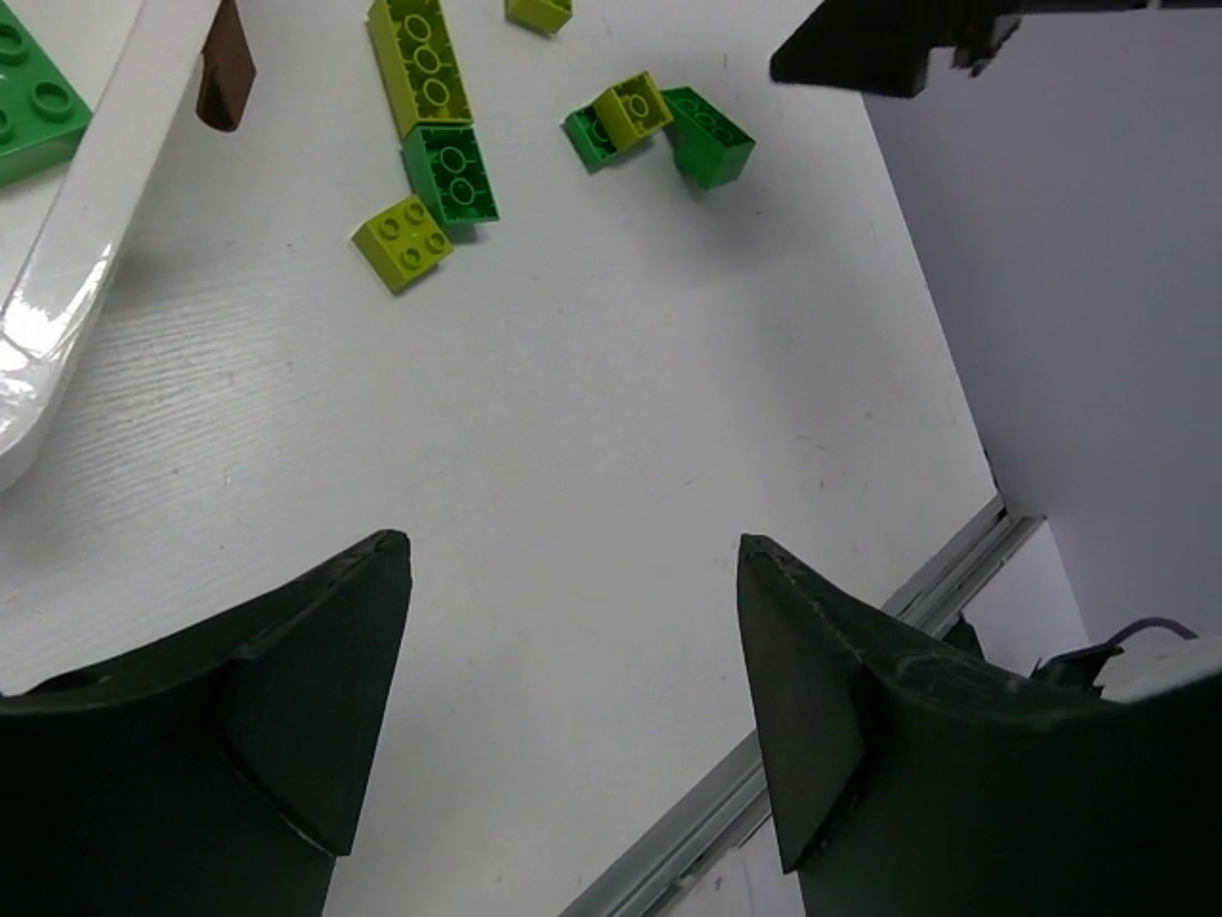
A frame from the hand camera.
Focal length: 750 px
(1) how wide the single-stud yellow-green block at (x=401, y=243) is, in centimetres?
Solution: 4 centimetres
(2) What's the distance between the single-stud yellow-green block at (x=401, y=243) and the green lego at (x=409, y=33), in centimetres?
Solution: 11 centimetres
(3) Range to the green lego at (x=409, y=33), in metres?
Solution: 0.36 metres
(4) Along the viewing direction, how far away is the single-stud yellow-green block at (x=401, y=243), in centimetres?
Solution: 34 centimetres
